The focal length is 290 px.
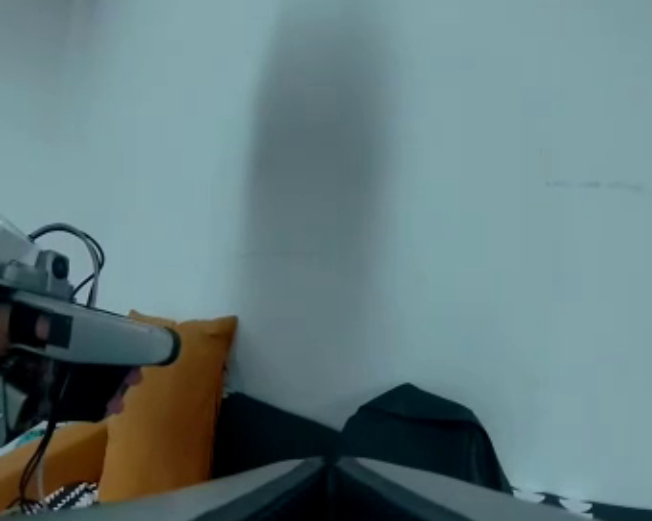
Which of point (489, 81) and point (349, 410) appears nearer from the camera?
point (489, 81)

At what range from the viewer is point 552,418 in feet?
0.817

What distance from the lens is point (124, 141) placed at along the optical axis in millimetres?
725

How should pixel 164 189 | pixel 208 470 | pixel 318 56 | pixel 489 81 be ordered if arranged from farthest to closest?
pixel 164 189 > pixel 208 470 > pixel 318 56 > pixel 489 81

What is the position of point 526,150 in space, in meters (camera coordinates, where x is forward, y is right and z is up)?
(0.254, 0.198, 0.116)

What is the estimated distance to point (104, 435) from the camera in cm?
55.2

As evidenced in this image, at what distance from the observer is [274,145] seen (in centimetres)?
44.1

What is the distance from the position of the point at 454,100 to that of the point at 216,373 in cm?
55.2

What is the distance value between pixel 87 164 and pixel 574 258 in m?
1.321

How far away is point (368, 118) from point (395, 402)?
1.182 ft

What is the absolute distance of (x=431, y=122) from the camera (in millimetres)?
306

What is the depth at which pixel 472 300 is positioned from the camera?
0.302 meters

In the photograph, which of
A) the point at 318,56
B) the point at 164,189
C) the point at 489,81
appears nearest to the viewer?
the point at 489,81

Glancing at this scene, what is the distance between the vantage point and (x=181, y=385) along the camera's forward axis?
0.477 meters

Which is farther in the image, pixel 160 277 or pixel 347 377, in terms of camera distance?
pixel 160 277

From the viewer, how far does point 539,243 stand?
25.5cm

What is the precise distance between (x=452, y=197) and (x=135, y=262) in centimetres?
76.8

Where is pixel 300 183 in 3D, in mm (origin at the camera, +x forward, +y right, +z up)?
(421, -36, 112)

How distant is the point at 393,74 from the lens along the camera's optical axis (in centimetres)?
32.3

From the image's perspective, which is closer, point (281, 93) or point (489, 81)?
point (489, 81)

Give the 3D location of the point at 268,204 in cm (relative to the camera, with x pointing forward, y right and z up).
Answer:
(46.1, -9.1, 8.9)

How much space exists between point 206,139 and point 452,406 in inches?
23.62
